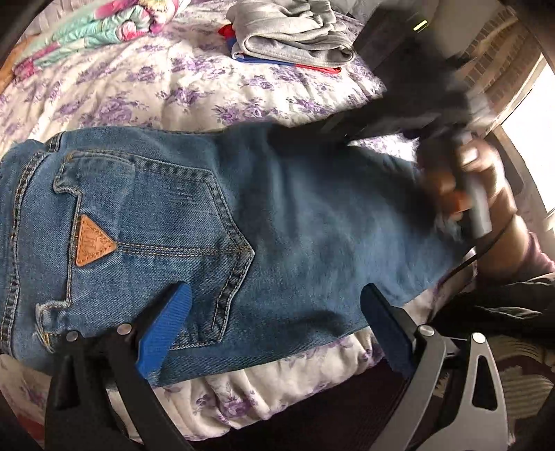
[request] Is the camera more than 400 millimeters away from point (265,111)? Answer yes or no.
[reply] no
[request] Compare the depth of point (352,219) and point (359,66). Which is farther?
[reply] point (359,66)
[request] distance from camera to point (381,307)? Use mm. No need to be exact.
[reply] about 90 millimeters
